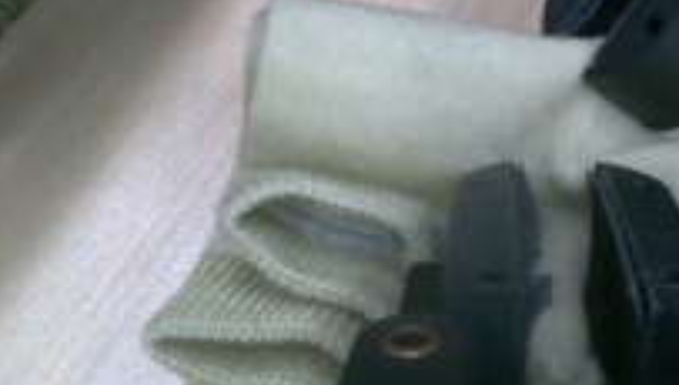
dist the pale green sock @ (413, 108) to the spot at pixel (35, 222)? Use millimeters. around 58 mm
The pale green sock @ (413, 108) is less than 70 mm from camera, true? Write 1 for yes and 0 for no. 0
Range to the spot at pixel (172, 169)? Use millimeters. around 118 mm
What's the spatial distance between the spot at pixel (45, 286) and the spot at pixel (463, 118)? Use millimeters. around 62 mm
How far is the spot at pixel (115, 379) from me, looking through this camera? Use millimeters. around 104 mm
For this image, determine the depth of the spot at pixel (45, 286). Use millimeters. around 110 mm
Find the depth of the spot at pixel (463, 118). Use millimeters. around 92 mm
